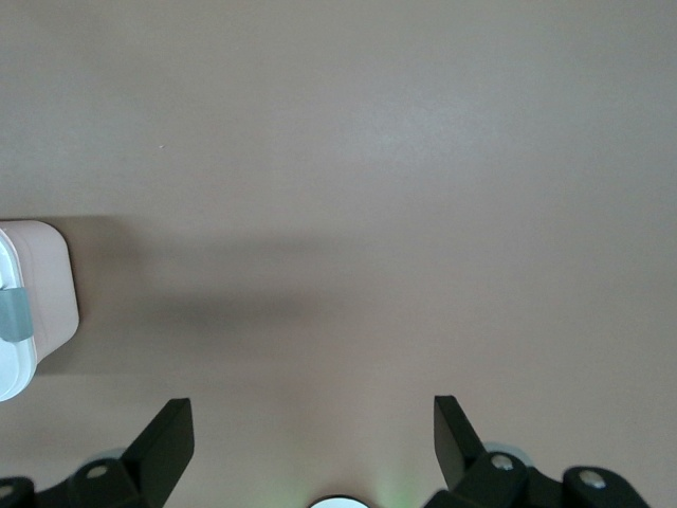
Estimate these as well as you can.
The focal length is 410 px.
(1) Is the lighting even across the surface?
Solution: No, there are soft shadows and a few brighter patches on the surface.
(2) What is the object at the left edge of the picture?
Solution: A plastic container with a clip-on lid
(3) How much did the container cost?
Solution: Can't tell from the photo
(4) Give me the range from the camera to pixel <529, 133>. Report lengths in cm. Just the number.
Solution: 58.5
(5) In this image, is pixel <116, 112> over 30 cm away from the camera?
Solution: Yes.
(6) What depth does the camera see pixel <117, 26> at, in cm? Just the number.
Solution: 56.8
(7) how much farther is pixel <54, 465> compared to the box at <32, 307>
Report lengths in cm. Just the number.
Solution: 19.1
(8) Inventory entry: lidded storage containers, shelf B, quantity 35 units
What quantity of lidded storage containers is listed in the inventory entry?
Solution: 35 units
